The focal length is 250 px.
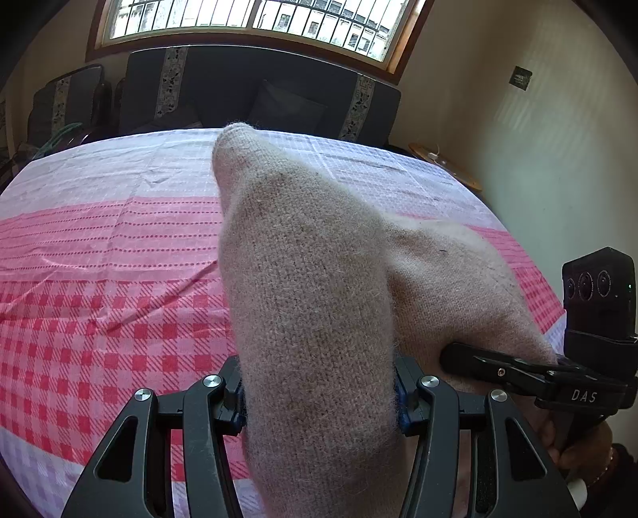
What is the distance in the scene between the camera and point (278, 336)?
0.260ft

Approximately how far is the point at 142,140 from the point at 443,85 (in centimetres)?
201.2

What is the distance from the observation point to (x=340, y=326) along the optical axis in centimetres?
8.2

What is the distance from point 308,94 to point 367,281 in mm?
1337

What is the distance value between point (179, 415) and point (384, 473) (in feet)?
0.255

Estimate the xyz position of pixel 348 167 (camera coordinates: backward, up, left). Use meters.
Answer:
(-0.471, 0.211, -0.059)

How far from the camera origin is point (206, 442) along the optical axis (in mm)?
50

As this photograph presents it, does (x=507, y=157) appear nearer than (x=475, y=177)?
Yes

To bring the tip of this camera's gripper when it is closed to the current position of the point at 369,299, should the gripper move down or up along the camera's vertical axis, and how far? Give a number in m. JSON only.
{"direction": "up", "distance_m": 0.023}

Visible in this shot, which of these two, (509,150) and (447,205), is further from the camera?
(509,150)

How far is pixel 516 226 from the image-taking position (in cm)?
128.2

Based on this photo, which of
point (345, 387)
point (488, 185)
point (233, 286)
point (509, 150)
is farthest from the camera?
point (488, 185)

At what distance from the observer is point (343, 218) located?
9.9cm

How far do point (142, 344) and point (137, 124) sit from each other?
4.233 ft

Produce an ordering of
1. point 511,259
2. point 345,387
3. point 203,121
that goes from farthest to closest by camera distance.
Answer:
1. point 203,121
2. point 511,259
3. point 345,387

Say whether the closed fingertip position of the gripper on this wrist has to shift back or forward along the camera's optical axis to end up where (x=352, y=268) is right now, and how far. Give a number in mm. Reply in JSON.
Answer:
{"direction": "back", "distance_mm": 39}

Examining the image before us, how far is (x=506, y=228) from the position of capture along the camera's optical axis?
1358 millimetres

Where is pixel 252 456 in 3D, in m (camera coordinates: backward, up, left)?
(-0.069, -0.071, 0.025)

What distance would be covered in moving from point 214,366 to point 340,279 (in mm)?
191

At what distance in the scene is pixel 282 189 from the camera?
0.318ft

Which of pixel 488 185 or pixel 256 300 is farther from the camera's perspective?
pixel 488 185

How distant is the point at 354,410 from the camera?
0.072m

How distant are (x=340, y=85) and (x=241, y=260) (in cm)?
141.0

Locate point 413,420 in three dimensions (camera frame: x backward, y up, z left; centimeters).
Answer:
(-6.7, -5.2, -3.2)

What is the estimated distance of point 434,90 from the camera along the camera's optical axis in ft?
4.399

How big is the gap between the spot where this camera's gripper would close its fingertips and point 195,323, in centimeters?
16.6

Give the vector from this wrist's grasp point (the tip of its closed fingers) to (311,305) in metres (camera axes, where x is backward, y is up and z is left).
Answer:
(0.048, 0.022, 0.002)
